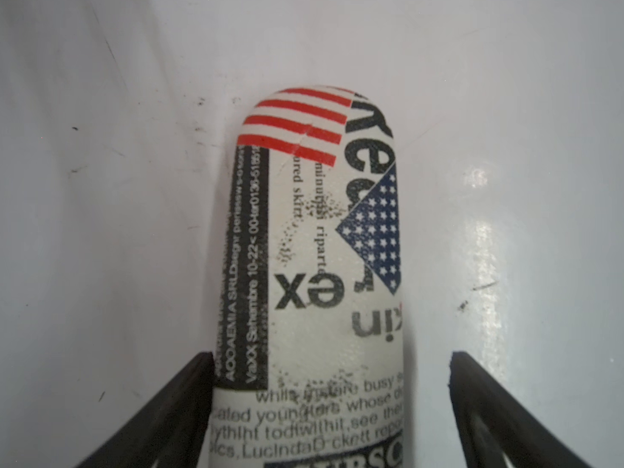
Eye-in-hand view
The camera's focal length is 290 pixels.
Which way, and how far, should the hand shift sideways to be centered on the case at pixel x=318, y=247? -> 0.5 centimetres left
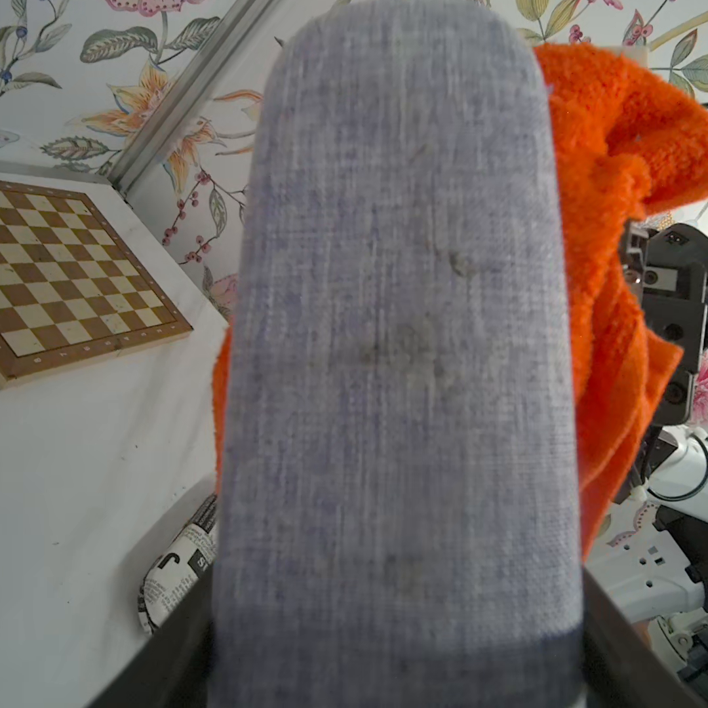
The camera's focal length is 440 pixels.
Which way, and how far, should the hand shift sideways to be centered on the cloth at pixel x=609, y=165? -> 4.7 centimetres right
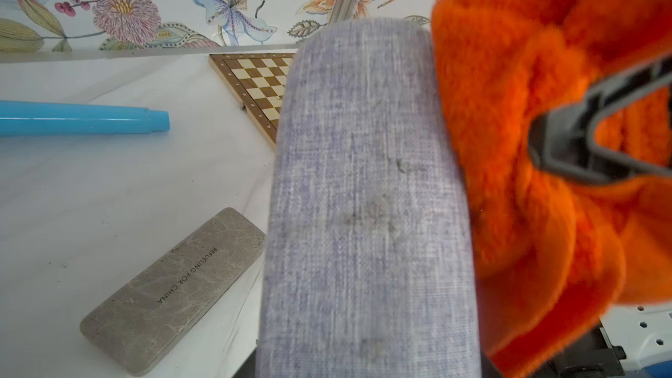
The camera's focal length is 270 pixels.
Which way, and how far, should the hand shift sideways to be centered on the grey stone-look case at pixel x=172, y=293? -> 18.6 centimetres left
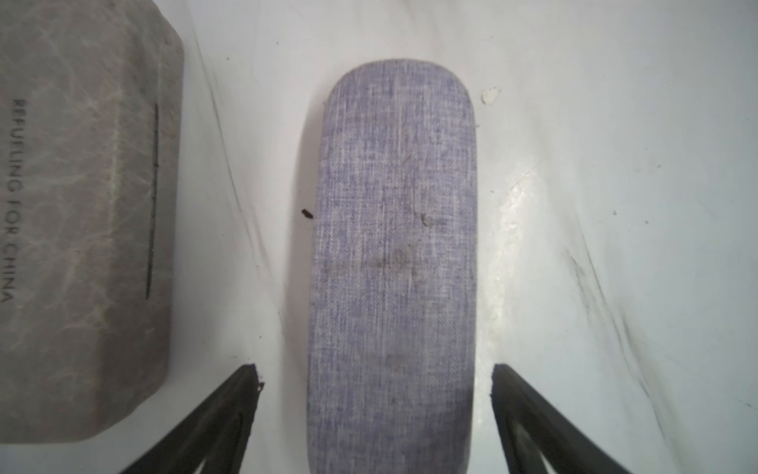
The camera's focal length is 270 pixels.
Which way, and how far, should the hand shift sideways to be centered on the grey marbled case at pixel x=81, y=205? -> 10.3 centimetres left
